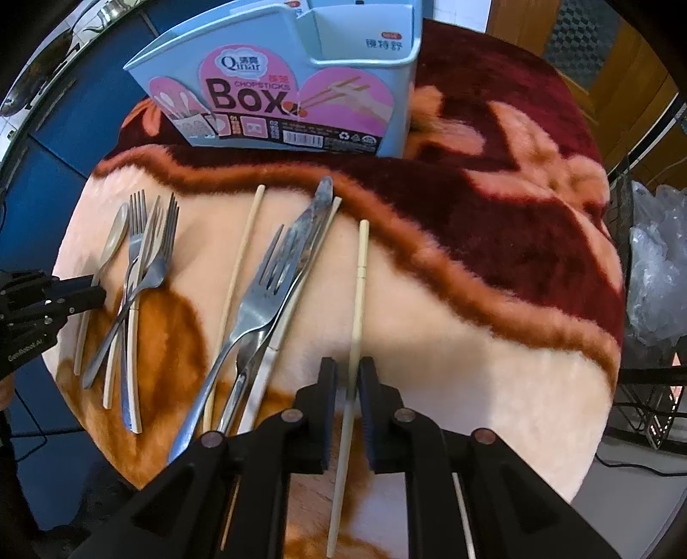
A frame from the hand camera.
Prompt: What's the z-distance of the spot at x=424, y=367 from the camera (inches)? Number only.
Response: 4.7

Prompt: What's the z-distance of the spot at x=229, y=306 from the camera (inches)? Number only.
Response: 5.4

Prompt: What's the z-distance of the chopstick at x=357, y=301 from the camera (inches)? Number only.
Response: 5.1

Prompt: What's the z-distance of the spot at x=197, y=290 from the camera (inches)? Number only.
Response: 5.6

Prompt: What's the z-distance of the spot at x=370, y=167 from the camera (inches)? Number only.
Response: 5.6

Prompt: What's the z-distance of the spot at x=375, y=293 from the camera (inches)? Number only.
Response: 5.0

